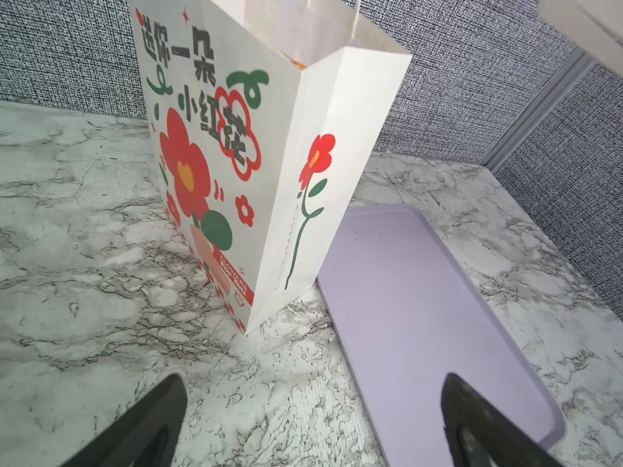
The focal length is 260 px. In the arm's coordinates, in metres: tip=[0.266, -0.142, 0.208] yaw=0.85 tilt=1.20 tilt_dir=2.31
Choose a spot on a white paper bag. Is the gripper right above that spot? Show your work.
White paper bag: at (269, 101)
Spot straight below the gripper: (246, 446)
Offset right in the picture ~ -0.032 m (measured parallel to the ground, though from here the point appears right of the landing spot)
Offset up in the picture ~ 0.112 m
Picture right, in the arm's axes = (cos(yaw), sin(yaw)) = (cos(0.85), sin(0.85)) = (0.660, 0.751)
Picture up, in the arm's axes = (-sin(yaw), cos(yaw)) = (-0.751, 0.660)
Move = offset right * picture right + offset up * picture up = -0.032 * (0.660, 0.751) + 0.112 * (-0.751, 0.660) = (-0.105, 0.050) m
Target = tip + move = (0.266, -0.142) + (-0.105, 0.050) = (0.161, -0.092) m
Distance to move = sqrt((-0.105)**2 + 0.050**2) = 0.116 m
Lined up (within 0.02 m)? 0.116 >= 0.02, so no
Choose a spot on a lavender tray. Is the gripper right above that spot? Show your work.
Lavender tray: at (417, 325)
Spot straight below the gripper: (246, 446)
Offset right in the picture ~ 0.220 m
Offset up in the picture ~ 0.133 m
Picture right, in the arm's axes = (cos(yaw), sin(yaw)) = (cos(0.85), sin(0.85)) = (0.660, 0.751)
Picture up, in the arm's axes = (-sin(yaw), cos(yaw)) = (-0.751, 0.660)
Move = offset right * picture right + offset up * picture up = 0.220 * (0.660, 0.751) + 0.133 * (-0.751, 0.660) = (0.045, 0.253) m
Target = tip + move = (0.266, -0.142) + (0.045, 0.253) = (0.311, 0.111) m
Distance to move = sqrt(0.045**2 + 0.253**2) = 0.257 m
Lined up (within 0.02 m)? 0.257 >= 0.02, so no
